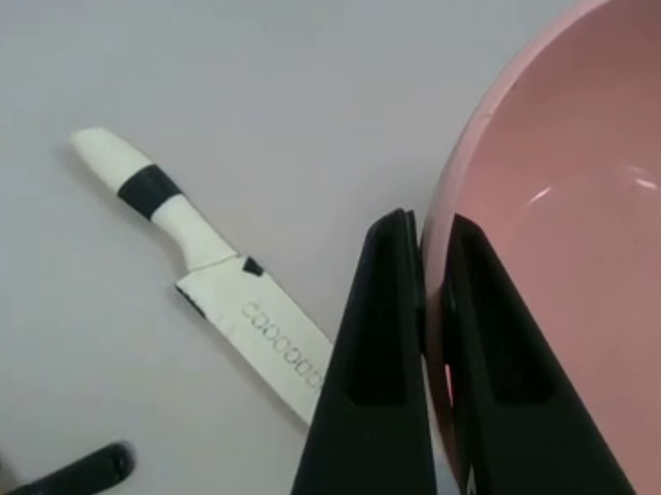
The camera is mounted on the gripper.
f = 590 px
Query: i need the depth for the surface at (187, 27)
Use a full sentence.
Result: The surface at (187, 27) sits 455 millimeters from the camera.
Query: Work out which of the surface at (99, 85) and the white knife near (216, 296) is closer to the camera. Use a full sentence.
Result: Of the surface at (99, 85) and the white knife near (216, 296), the shallower in depth is the white knife near (216, 296).
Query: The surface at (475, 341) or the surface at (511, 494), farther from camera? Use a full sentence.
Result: Of the surface at (475, 341) and the surface at (511, 494), the one farther from the camera is the surface at (475, 341).
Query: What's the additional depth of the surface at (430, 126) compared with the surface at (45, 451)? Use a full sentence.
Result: The range offset of the surface at (430, 126) beyond the surface at (45, 451) is 152 millimeters.
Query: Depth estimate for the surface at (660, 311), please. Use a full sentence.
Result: Along the camera's viewing axis, the surface at (660, 311) is 152 millimeters out.
